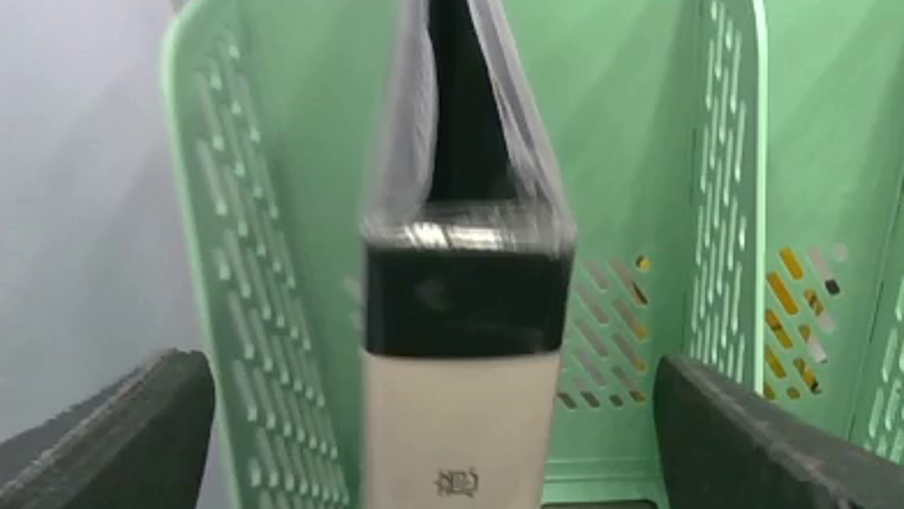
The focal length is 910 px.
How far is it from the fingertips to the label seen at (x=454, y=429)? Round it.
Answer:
Around 0.05 metres.
